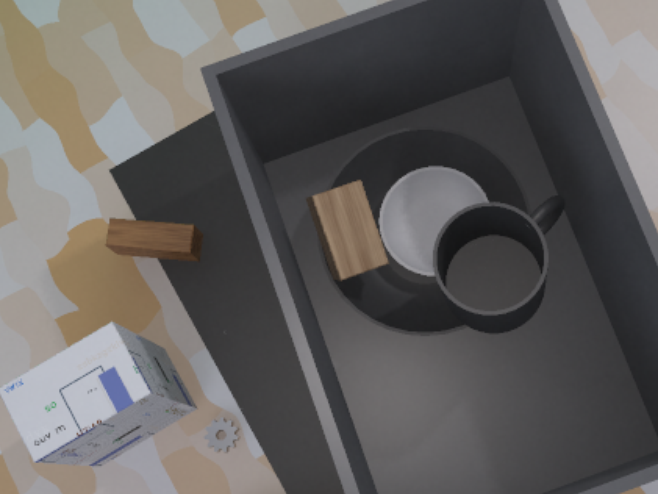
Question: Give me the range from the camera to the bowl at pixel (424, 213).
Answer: 37.6 inches

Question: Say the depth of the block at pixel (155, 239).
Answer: 37.2 inches

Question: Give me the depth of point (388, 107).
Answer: 37.6 inches

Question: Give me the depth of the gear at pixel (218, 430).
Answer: 36.7 inches

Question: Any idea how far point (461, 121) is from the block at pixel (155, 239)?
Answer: 11.7 inches

